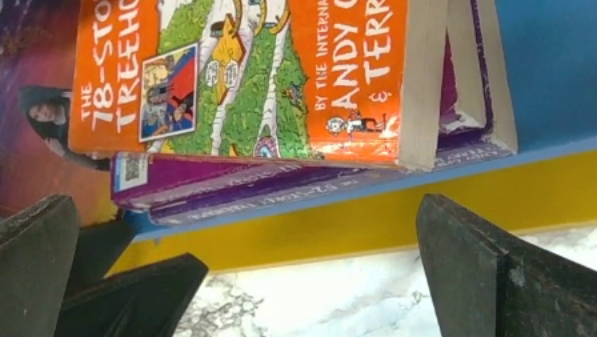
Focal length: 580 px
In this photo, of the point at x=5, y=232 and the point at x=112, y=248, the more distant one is the point at x=112, y=248.
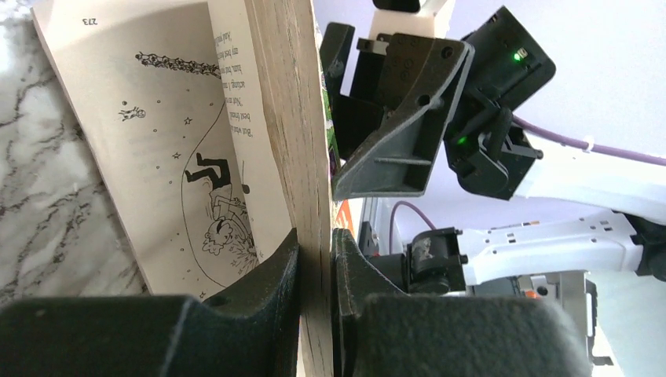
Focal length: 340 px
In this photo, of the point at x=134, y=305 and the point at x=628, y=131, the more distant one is the point at x=628, y=131.
